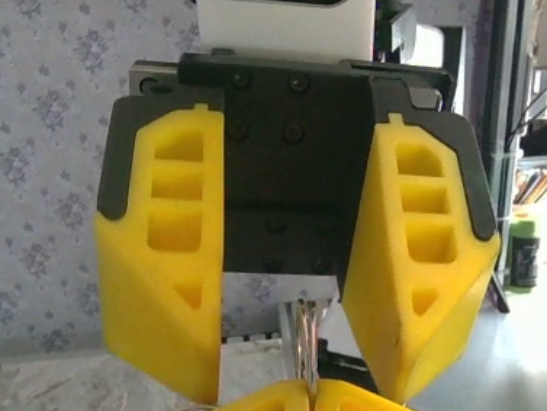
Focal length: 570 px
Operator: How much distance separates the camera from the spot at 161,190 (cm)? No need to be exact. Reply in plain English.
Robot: The depth of the spot at 161,190 is 12 centimetres.
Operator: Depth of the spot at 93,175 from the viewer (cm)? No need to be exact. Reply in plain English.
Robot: The distance from the camera to the spot at 93,175 is 72 centimetres.
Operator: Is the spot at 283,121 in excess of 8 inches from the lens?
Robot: No.
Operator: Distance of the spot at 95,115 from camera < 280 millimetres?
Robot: No.
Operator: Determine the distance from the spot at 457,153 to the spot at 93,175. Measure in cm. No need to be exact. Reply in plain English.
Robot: Taking depth into account, the spot at 457,153 and the spot at 93,175 are 64 centimetres apart.
